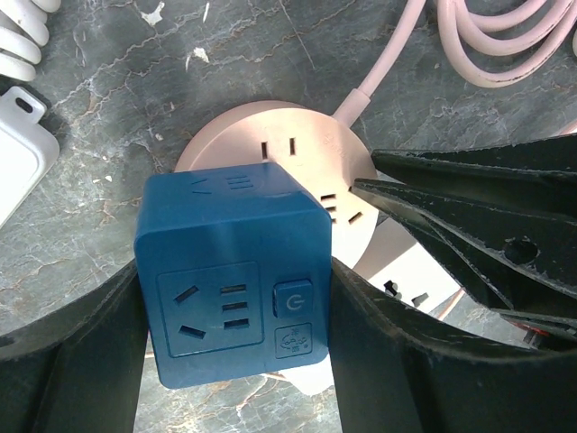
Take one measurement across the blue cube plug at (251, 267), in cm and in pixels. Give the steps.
Physical size ≈ 5.7 cm
Edge pixels: (142, 286), (330, 254)
Apparent size = √((330 − 142)² + (286 − 254)²) = 191 px
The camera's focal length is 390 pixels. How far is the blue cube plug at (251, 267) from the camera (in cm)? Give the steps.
Depth = focal length × physical size ÷ apparent size = 390 × 5.7 ÷ 191 = 11.6 cm
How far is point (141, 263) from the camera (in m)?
0.110
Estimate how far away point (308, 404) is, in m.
0.281
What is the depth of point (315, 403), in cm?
28.1
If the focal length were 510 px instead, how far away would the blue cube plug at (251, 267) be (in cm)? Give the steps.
Depth = focal length × physical size ÷ apparent size = 510 × 5.7 ÷ 191 = 15.2 cm
